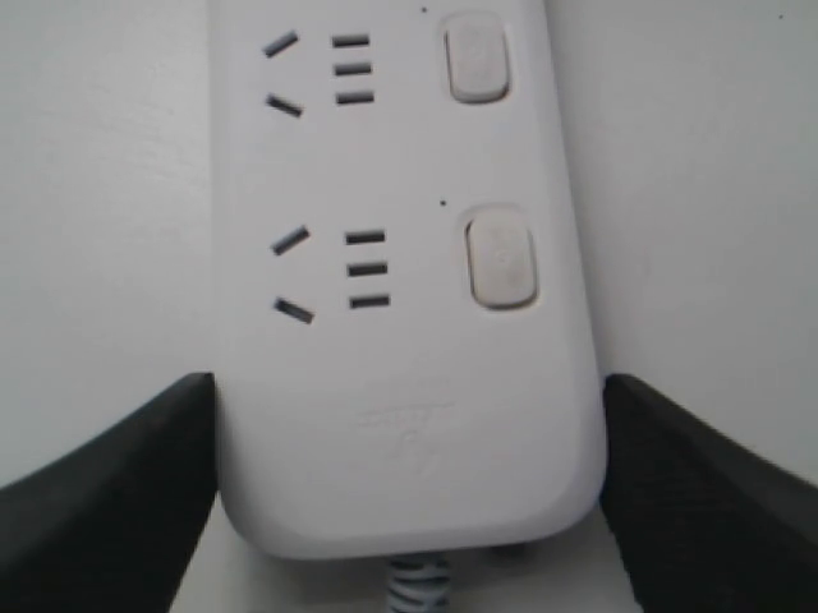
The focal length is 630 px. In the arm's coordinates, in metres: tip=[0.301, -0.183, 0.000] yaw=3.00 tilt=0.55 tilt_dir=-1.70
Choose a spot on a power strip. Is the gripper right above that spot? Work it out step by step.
Power strip: at (403, 319)
Spot straight below the gripper: (415, 445)
Offset right in the image ≈ -0.002 m
Offset up in the image ≈ 0.023 m
Image right, in the arm's axes = (cos(yaw), sin(yaw)) = (cos(3.00), sin(3.00)) = (-0.990, 0.141)
Image up, in the arm's axes = (-sin(yaw), cos(yaw)) = (-0.141, -0.990)
Move = offset right * image right + offset up * image up = -0.002 * (-0.990, 0.141) + 0.023 * (-0.141, -0.990) = (-0.001, -0.023) m
New position = tip + move = (0.301, -0.183) + (-0.001, -0.023) = (0.300, -0.206) m
Distance to move = sqrt((-0.001)^2 + (-0.023)^2) = 0.023 m
Lined up (within 0.02 m)? 0.023 >= 0.02, so no
